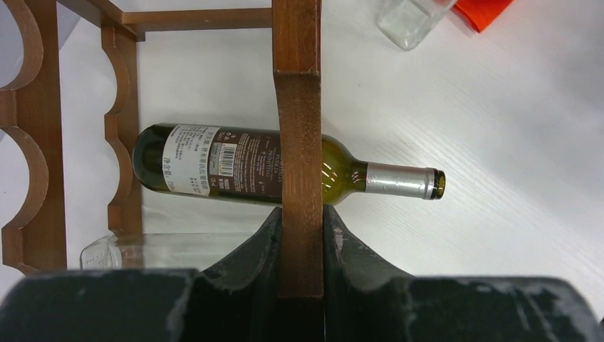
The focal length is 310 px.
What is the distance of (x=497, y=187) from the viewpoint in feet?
1.151

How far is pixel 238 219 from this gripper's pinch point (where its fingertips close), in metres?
0.225

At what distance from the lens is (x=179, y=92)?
0.357 m

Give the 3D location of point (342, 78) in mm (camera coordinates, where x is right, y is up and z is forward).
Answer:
(40, 107, 352)

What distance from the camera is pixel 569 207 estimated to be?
1.146 feet

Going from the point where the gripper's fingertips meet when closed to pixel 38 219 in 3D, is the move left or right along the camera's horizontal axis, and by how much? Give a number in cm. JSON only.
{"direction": "left", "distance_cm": 16.7}

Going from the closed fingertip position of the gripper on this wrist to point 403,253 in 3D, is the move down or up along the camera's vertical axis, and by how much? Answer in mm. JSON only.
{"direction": "down", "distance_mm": 76}

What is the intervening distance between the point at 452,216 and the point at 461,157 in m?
0.070

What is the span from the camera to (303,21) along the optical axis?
0.318 feet

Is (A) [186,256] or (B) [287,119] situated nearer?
(B) [287,119]

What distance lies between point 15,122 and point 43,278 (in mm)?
209

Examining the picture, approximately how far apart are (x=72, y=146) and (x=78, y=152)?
1.1 cm

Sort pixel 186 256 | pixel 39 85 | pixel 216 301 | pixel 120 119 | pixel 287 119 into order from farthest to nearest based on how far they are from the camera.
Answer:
pixel 186 256, pixel 120 119, pixel 39 85, pixel 287 119, pixel 216 301

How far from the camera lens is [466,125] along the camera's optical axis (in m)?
0.349

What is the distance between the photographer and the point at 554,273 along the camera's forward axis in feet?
1.158

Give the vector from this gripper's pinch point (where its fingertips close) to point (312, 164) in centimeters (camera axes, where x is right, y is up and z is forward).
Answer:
(0.4, 2.1, -3.4)

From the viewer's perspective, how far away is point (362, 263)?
0.084 m

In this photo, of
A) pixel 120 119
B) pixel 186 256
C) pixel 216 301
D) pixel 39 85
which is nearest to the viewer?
pixel 216 301

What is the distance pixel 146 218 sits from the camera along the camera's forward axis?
0.358 meters

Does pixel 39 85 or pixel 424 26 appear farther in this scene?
pixel 424 26

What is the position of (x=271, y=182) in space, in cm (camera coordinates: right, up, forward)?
(-2.8, -0.8, 25.0)

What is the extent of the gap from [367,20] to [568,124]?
25.7 cm

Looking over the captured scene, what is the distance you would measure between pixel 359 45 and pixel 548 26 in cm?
21.2

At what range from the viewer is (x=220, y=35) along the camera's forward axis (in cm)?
35.4

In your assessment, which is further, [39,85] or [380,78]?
[380,78]

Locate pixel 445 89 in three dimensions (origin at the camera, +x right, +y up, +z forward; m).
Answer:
(0.158, 0.094, 0.348)

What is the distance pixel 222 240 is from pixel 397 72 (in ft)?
0.906
